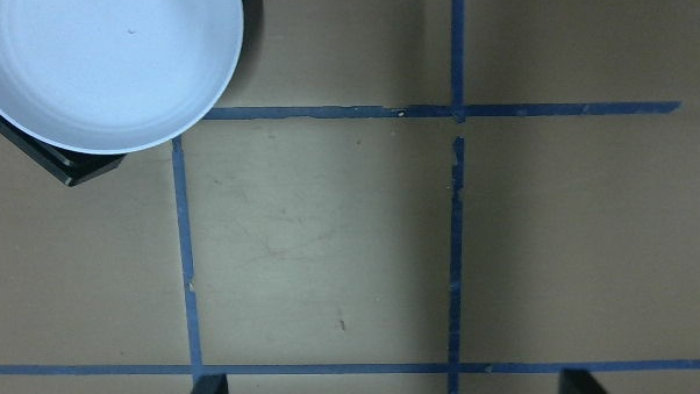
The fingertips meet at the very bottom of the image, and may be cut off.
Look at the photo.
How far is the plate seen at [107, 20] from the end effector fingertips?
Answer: About 369 mm from the plate seen at [107, 20].
